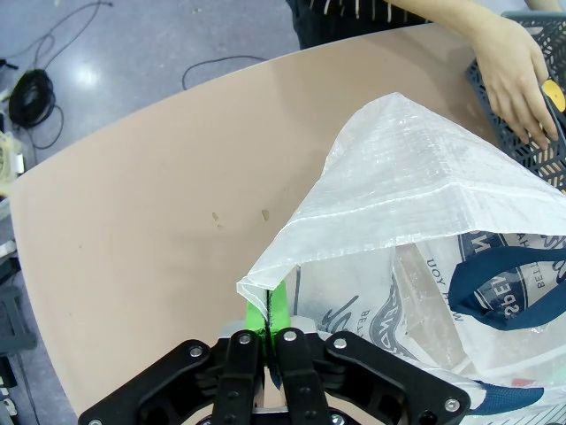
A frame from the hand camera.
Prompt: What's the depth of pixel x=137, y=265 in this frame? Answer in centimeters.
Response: Somewhere near 35.9 centimeters.

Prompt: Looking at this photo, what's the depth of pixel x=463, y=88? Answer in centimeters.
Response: Somewhere near 38.5 centimeters.

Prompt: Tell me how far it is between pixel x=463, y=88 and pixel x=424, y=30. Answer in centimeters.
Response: My estimate is 10.9 centimeters.

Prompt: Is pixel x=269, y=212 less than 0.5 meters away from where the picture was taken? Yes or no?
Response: yes

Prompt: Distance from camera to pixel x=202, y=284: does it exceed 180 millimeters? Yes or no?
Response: yes

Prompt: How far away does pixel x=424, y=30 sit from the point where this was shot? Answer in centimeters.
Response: I'd say 39.1 centimeters.

